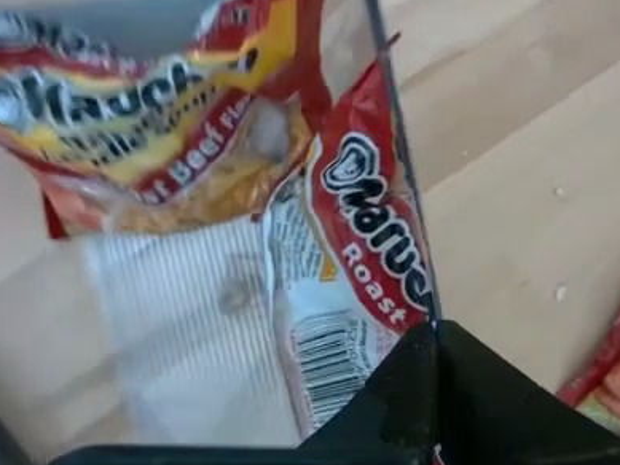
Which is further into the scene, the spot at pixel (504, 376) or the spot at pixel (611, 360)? The spot at pixel (611, 360)
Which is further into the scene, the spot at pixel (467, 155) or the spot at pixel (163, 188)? The spot at pixel (467, 155)
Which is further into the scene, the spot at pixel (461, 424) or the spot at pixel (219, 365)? The spot at pixel (219, 365)
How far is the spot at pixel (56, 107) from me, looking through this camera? About 16.4 cm
